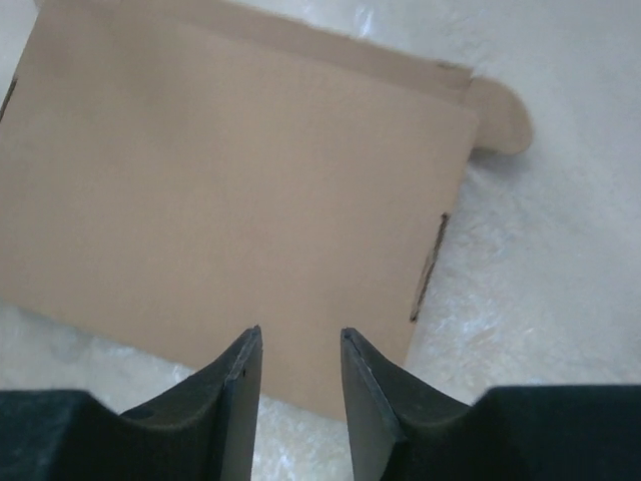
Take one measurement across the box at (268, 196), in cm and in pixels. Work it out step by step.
Physical size ~ 25.7 cm
Edge pixels: (4, 102), (435, 256)
Size in the image = sqrt((435 - 4)**2 + (256 - 102)**2) = 458 px
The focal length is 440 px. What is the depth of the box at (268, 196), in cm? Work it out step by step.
Depth = focal length * physical size / size in the image = 440 * 25.7 / 458 = 24.7 cm
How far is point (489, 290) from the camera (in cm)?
28.8
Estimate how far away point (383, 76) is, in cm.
30.5
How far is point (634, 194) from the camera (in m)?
0.29
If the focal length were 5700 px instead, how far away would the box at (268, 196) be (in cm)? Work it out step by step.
Depth = focal length * physical size / size in the image = 5700 * 25.7 / 458 = 319.8 cm
